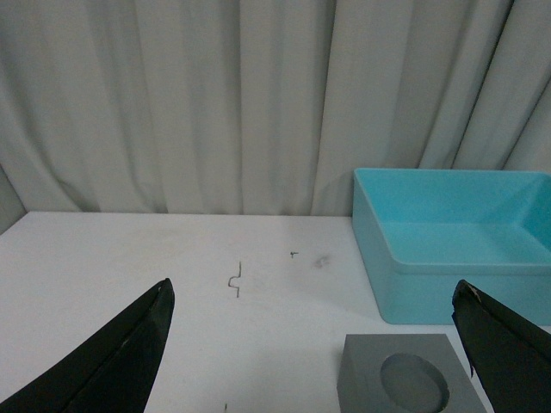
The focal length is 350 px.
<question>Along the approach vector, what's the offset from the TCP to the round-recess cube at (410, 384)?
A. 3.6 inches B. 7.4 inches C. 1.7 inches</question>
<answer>A</answer>
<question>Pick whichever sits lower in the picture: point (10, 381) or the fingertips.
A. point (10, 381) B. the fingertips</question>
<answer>A</answer>
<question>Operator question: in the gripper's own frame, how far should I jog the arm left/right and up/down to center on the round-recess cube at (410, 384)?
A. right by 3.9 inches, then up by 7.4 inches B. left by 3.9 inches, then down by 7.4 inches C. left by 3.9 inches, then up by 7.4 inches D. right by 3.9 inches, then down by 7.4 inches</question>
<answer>D</answer>
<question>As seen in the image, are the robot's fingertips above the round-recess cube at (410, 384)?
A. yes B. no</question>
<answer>A</answer>
